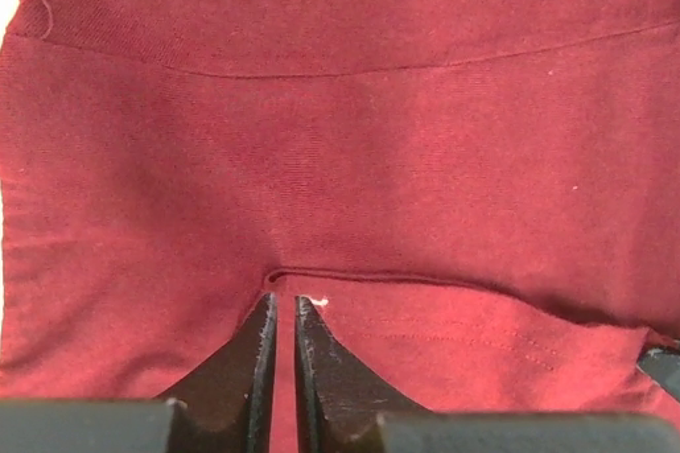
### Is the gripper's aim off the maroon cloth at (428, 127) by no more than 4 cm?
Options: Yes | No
No

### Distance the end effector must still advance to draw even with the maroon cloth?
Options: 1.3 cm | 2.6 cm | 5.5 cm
5.5 cm

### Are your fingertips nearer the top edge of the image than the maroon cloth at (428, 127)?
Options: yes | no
no

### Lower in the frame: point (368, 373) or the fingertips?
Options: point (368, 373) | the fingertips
point (368, 373)

